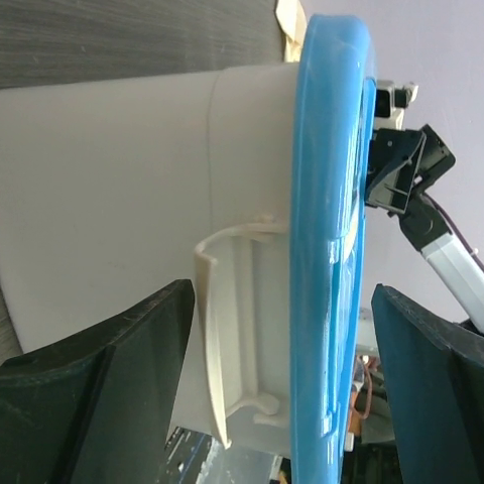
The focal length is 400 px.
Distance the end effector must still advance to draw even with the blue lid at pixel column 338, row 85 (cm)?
roughly 3.3 cm
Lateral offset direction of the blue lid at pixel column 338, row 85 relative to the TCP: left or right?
right
